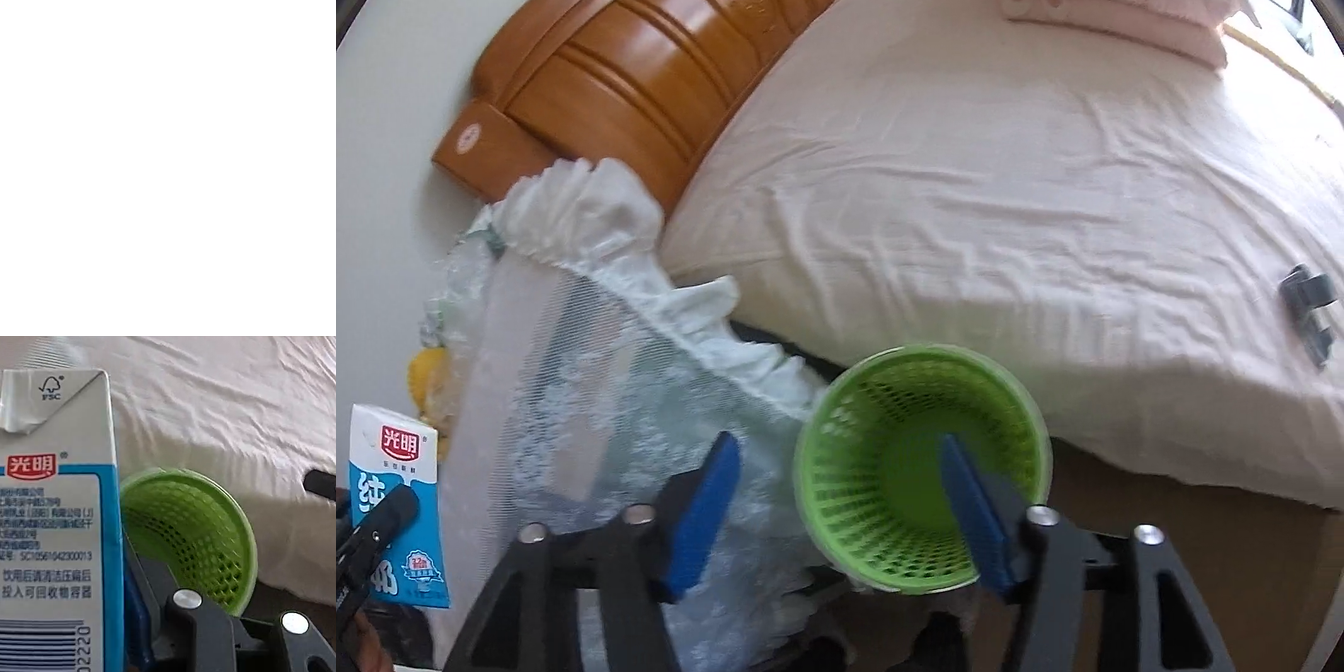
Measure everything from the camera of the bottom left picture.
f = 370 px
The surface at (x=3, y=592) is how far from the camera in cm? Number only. 7.4
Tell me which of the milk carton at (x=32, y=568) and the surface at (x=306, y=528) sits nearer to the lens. milk carton at (x=32, y=568)
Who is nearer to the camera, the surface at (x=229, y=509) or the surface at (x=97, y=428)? surface at (x=97, y=428)
